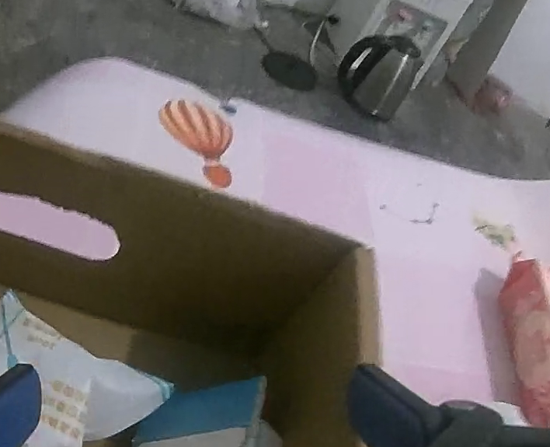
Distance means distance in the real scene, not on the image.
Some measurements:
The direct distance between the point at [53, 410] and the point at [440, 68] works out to 173 cm.
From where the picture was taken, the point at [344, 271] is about 26 cm away.
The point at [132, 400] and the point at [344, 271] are 11 cm apart.
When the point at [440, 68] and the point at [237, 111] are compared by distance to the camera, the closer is the point at [237, 111].
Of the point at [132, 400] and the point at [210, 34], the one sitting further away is the point at [210, 34].
